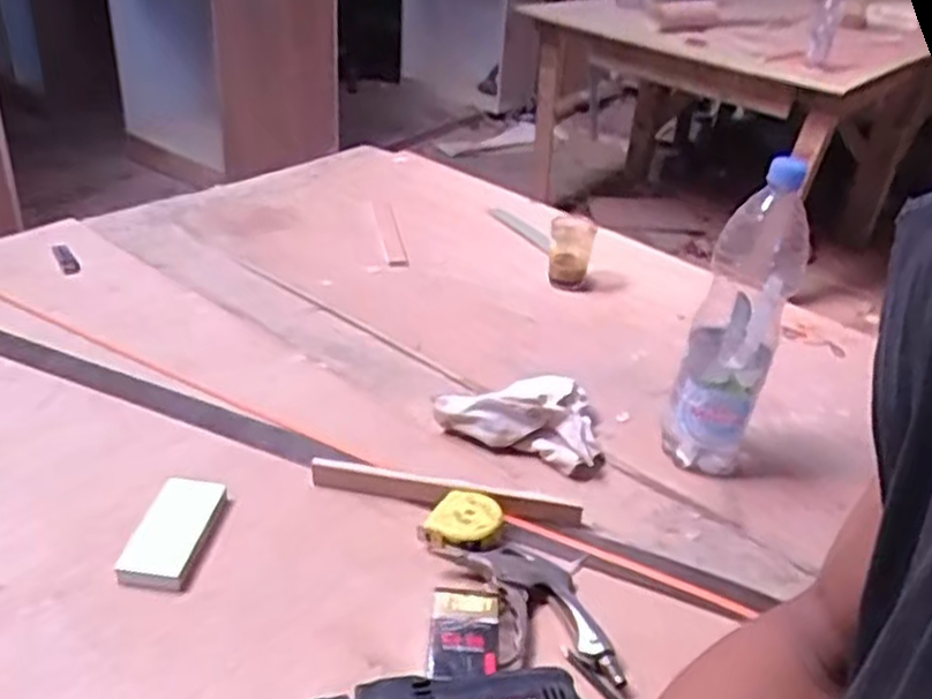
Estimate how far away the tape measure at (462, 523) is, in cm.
81.5
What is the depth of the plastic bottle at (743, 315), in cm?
87.8
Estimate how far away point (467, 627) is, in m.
0.700
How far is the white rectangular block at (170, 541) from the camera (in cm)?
79.1
